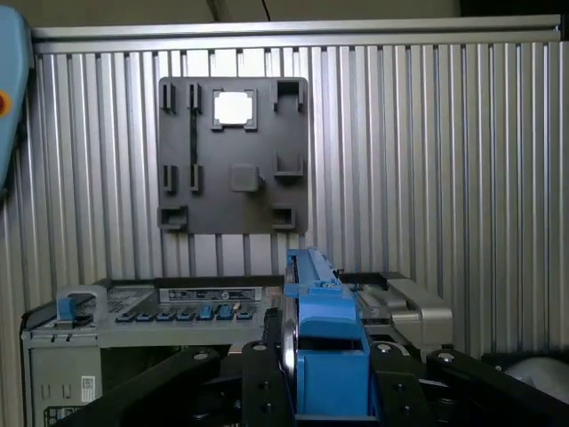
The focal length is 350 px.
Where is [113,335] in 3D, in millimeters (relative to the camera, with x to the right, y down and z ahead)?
(-162, 111, 331)

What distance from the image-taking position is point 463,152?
0.506 meters

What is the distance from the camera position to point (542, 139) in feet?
1.666

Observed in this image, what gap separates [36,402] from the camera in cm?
33.7

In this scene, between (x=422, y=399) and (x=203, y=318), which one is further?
(x=203, y=318)

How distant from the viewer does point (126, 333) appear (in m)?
0.331

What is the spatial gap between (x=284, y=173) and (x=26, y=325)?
322mm

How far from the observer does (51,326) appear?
34.3 centimetres

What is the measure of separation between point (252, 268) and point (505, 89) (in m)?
0.448

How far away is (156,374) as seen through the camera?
10.1cm

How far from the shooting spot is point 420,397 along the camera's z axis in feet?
0.293

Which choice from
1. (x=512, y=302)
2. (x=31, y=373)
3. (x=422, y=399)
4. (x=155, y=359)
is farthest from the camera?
(x=512, y=302)

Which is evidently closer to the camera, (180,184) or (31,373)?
(31,373)

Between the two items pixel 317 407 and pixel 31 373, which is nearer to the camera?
pixel 317 407

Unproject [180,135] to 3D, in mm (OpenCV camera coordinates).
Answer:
(-142, -114, 485)

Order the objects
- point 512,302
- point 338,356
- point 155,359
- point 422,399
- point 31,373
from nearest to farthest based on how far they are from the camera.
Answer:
point 422,399 → point 338,356 → point 31,373 → point 155,359 → point 512,302

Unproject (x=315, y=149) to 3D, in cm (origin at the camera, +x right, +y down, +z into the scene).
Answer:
(4.4, -9.9, 50.2)

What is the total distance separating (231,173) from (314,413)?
10.87 inches

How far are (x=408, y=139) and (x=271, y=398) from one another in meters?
0.480

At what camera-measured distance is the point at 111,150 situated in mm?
493

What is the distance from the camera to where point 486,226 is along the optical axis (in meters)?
0.508

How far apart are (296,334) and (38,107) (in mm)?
545

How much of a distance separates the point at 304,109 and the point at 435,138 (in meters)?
0.193
